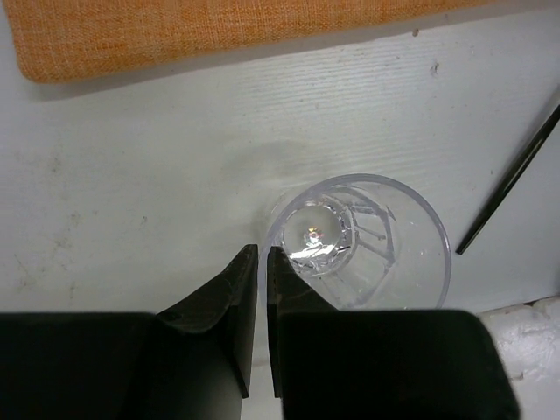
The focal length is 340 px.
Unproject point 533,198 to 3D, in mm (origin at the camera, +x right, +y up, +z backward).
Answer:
(185, 12, -249)

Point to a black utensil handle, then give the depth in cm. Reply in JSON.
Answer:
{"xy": [512, 179], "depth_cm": 24.2}

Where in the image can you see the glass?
[376,245]

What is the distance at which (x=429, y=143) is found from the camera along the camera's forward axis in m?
0.236

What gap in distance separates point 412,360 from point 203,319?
4.9 centimetres

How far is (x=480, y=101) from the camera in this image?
0.779 feet

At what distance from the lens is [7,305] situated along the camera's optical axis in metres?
0.216

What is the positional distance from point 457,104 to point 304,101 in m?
0.107

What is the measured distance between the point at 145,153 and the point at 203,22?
0.086 meters

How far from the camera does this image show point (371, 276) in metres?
0.224

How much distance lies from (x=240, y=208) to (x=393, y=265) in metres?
0.109

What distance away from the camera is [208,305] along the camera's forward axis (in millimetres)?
81

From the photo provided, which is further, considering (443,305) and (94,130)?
(443,305)

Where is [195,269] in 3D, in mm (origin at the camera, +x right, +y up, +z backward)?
(-58, -36, -227)

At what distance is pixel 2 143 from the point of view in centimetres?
20.6

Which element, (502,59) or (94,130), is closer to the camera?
(94,130)

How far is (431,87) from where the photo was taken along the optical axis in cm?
23.3

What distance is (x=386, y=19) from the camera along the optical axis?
21.2 cm
